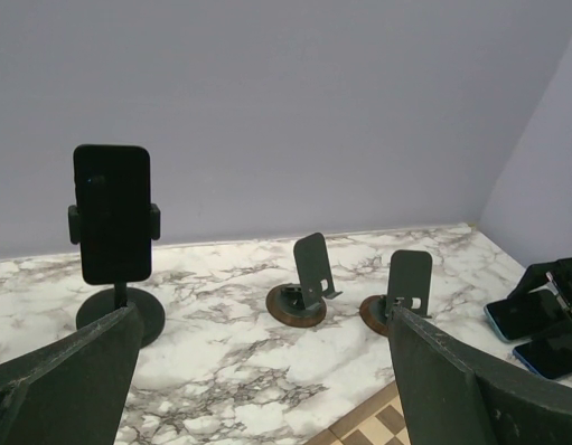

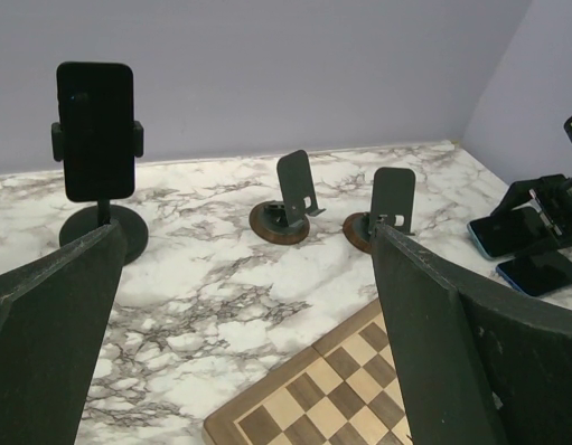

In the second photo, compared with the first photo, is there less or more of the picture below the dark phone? more
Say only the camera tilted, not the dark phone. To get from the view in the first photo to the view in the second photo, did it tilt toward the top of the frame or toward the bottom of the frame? toward the bottom of the frame
